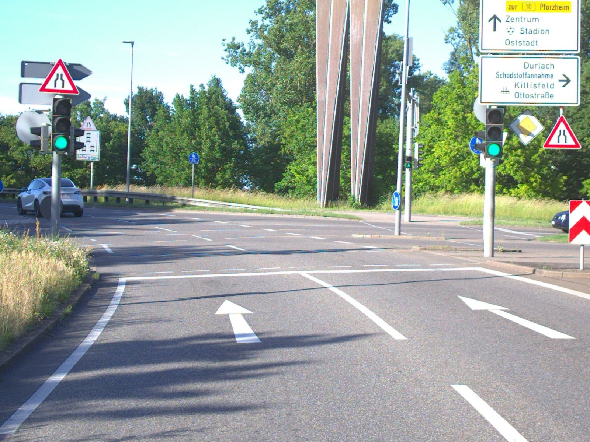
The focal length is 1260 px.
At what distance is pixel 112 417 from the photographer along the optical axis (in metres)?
8.73

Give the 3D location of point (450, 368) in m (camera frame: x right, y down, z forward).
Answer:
(1.36, 1.28, 11.02)

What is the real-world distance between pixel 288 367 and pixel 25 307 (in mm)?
3779

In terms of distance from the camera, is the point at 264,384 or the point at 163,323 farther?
the point at 163,323

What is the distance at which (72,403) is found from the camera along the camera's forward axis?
30.5 feet

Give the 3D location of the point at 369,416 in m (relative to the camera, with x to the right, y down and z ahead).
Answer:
(0.51, 1.34, 8.73)

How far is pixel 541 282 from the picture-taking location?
20.6 meters

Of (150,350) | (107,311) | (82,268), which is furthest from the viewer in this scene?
(82,268)

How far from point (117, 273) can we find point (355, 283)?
5.35 metres

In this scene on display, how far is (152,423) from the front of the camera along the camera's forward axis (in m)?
8.55

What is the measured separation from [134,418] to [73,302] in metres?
8.41

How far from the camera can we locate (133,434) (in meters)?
8.10

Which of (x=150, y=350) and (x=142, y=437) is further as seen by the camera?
(x=150, y=350)

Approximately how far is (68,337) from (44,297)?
93 cm

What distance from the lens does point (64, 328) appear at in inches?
566

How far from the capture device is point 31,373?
10975mm

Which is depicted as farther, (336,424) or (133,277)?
(133,277)

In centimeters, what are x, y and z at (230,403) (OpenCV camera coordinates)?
(-47, 133, 926)

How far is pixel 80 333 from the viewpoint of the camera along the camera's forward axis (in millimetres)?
13910

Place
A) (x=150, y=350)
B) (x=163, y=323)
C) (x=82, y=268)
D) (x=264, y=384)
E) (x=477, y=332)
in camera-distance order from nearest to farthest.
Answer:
1. (x=264, y=384)
2. (x=150, y=350)
3. (x=477, y=332)
4. (x=163, y=323)
5. (x=82, y=268)

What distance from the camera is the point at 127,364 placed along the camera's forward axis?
11397mm

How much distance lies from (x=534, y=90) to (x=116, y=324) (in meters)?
15.5

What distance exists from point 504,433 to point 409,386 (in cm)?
197
